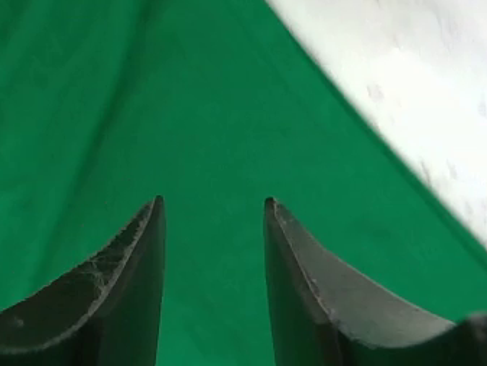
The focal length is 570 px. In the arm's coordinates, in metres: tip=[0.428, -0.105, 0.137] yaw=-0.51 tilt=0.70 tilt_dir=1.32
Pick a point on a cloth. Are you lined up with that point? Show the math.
Cloth: at (114, 68)
Where the gripper would land if it went straight down: (268, 130)
Offset right in the picture ≈ -0.071 m
Offset up in the picture ≈ 0.029 m
Picture right, in the arm's axes = (cos(yaw), sin(yaw)) = (cos(-0.51), sin(-0.51)) = (0.873, -0.488)
Picture up, in the arm's axes = (-sin(yaw), cos(yaw)) = (0.488, 0.873)
Move = offset right × picture right + offset up × picture up = -0.071 × (0.873, -0.488) + 0.029 × (0.488, 0.873) = (-0.048, 0.060) m
New position = tip + move = (0.428, -0.105) + (-0.048, 0.060) = (0.380, -0.045) m
Distance to move = √((-0.048)² + 0.060²) = 0.077 m
Lined up (within 0.02 m)? 0.077 ≥ 0.02, so no
